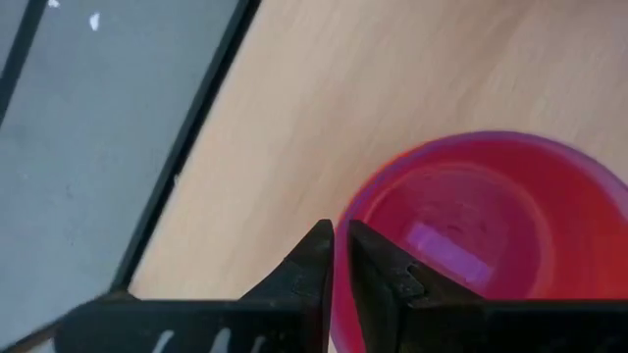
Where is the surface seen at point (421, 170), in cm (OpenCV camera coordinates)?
(5.0, -0.5, 15.1)

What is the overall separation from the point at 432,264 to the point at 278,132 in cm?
10.6

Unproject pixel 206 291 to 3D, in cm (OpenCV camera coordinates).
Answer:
(-6.4, 6.5, 18.2)

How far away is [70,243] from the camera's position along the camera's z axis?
39.66 inches

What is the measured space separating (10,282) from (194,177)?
136.2cm

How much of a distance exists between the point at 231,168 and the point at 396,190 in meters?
0.091

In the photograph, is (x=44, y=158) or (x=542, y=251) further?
(x=44, y=158)

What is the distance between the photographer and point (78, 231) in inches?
39.34

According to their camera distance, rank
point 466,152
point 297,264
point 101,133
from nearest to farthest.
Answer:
point 297,264
point 466,152
point 101,133

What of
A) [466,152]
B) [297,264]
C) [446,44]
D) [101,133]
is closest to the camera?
[297,264]

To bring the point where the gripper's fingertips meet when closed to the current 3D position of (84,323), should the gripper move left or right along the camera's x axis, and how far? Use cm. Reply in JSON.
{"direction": "left", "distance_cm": 3.6}

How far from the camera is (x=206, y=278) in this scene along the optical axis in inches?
7.17

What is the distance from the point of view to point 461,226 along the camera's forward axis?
0.513 feet

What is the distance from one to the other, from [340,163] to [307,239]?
0.303 ft

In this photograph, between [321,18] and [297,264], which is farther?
[321,18]

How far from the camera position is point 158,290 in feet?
0.608

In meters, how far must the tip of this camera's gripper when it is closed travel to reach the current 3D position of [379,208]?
0.052

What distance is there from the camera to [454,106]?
0.168m

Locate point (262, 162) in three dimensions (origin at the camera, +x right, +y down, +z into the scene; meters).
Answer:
(-0.030, -0.010, 0.177)

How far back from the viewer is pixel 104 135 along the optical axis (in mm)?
966

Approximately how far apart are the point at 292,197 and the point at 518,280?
0.120 metres

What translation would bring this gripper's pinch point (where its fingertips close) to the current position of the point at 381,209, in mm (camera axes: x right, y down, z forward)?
(22, -4, 48)

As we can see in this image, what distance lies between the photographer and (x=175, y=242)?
0.600 ft

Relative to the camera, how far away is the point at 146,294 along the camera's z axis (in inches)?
7.32

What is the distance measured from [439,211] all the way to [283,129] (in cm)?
9.2

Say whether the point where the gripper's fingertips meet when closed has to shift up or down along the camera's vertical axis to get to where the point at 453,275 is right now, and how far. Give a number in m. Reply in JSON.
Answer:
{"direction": "down", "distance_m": 0.029}

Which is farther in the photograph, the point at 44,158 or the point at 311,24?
the point at 44,158
